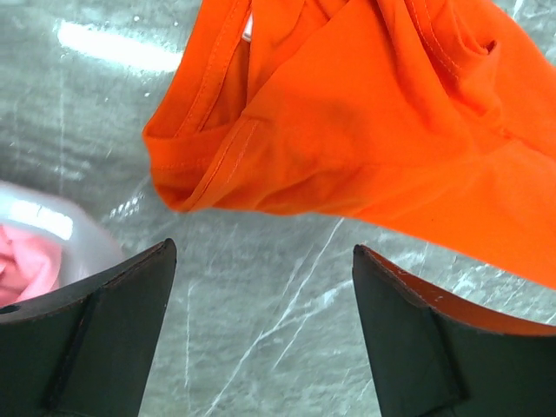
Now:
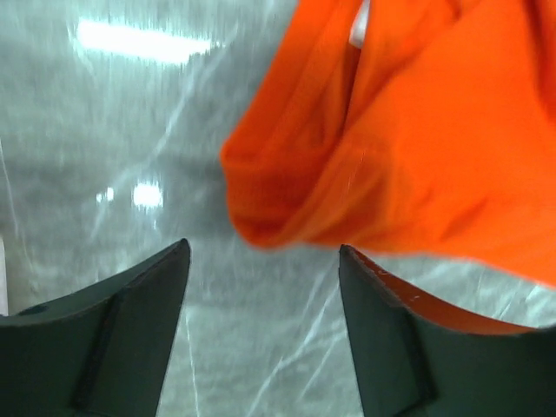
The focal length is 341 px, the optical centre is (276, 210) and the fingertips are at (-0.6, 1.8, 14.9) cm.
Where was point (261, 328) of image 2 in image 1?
[248, 305]
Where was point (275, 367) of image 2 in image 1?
[256, 338]
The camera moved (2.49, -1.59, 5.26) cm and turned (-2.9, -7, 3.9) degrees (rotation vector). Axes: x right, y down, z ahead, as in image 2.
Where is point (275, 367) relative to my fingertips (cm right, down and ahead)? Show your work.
Same point in image 1: (256, 338)
Lens distortion: small
With the camera's turn undone = (256, 338) rotated by (2.9, 7, -3.9) degrees = (306, 319)
Shift in y = 319 − 367 = -48 px
Pixels from centre = 319 − 210 = 109 px
Depth = (focal length × move down − pixels from centre × move ahead) ÷ shift = (341 × (-1.59) − 109 × 5.26) ÷ (-48) = (-542.19 − 573.34) ÷ (-48) = -1115.53 ÷ (-48) = 23.2 cm
Right of the camera = (x − centre x) × depth ÷ focal length = (275 − 276) × 23.2 ÷ 341 = -0.1 cm
Down from the camera = (y − centre y) × depth ÷ focal length = (367 − 210) × 23.2 ÷ 341 = 10.7 cm
From the fingertips = (right, down, depth) − fingertips = (-0.1, 10.7, 23.2) − (-0.6, 1.8, 14.9) = (0.5, 8.9, 8.3) cm
Between the fingers? no
